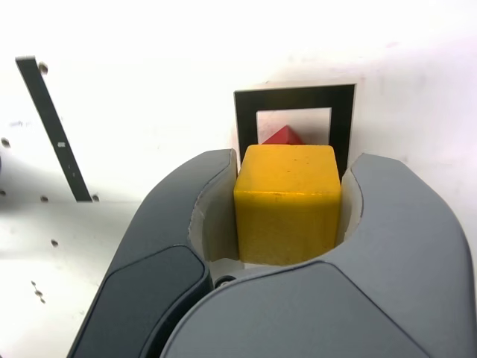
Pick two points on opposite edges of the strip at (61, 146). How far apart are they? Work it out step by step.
Real span ≈ 14.7 cm
Opposite edges: (24, 58), (84, 201)
Apparent span = √((84 − 24)² + (201 − 58)²) = 155 px
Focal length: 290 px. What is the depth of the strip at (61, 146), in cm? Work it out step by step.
Depth = focal length × real span ÷ apparent span = 290 × 14.7 ÷ 155 = 27.5 cm
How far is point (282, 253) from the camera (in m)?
0.115
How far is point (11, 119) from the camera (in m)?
0.282
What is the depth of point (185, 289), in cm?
6.5
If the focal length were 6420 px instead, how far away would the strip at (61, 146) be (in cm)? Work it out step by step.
Depth = focal length × real span ÷ apparent span = 6420 × 14.7 ÷ 155 = 608.9 cm
